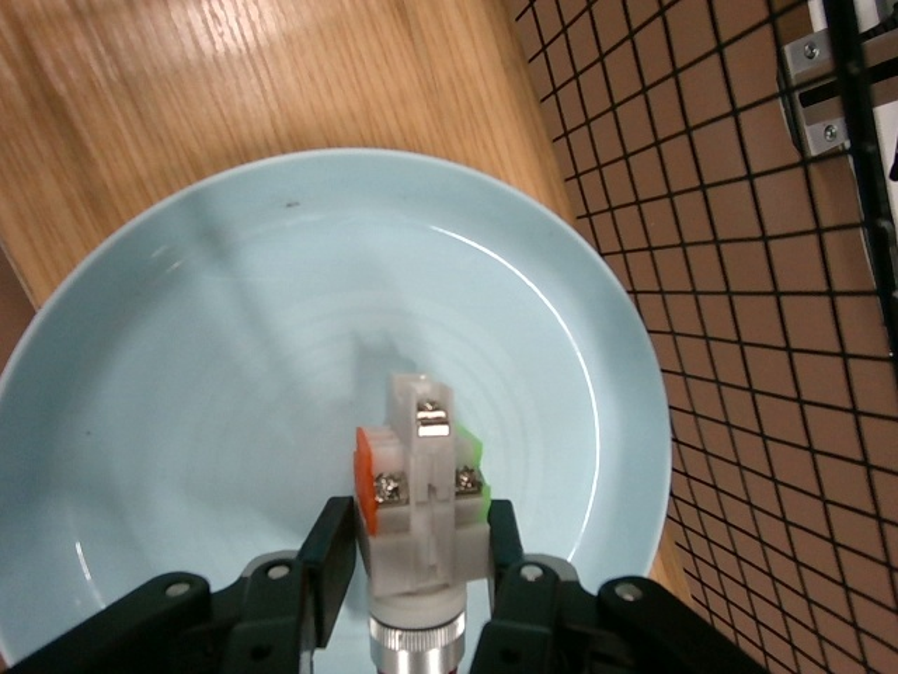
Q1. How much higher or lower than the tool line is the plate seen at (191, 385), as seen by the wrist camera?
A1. up: 5.2 cm

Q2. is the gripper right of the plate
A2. yes

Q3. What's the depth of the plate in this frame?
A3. 14.6 cm

